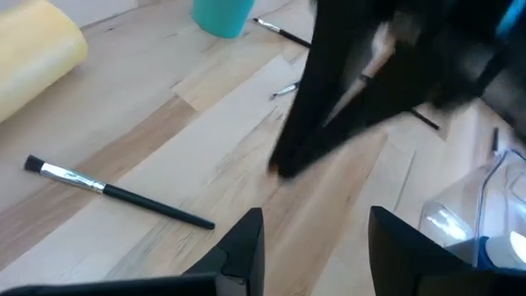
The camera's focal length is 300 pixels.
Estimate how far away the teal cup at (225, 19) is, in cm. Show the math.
Real size ≈ 5.8 cm
Endpoints: (194, 19), (246, 19)
Size in pixels = 246 − 194 = 52 px
Depth = focal length × real size ÷ size in pixels = 300 × 5.8 ÷ 52 = 33.5 cm
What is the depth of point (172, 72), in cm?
29.4
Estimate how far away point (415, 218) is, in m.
0.353
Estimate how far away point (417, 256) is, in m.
0.068
